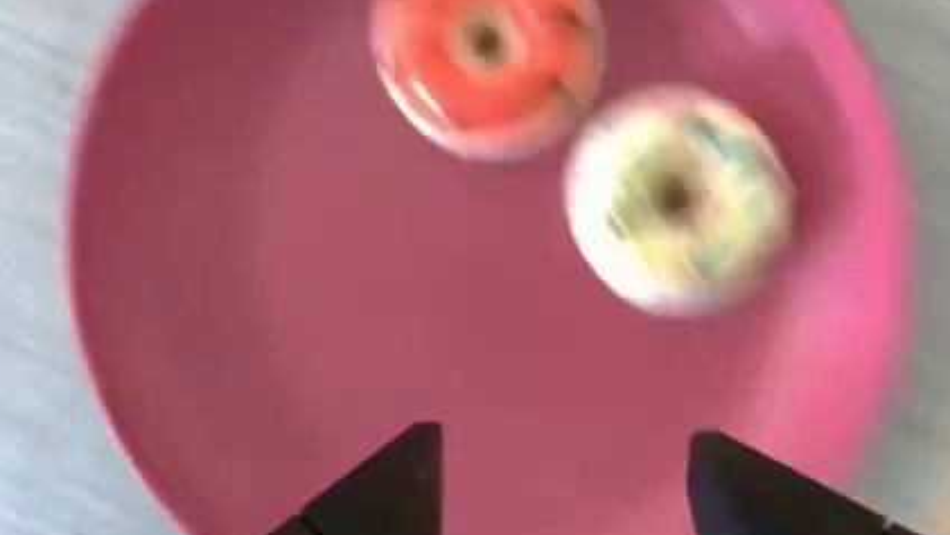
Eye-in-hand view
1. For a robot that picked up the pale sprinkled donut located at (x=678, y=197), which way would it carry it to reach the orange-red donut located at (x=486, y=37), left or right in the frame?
Left.
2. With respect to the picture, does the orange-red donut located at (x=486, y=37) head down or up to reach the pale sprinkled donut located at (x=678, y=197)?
Down.
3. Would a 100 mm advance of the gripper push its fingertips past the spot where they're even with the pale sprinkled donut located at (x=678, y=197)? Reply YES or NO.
YES.
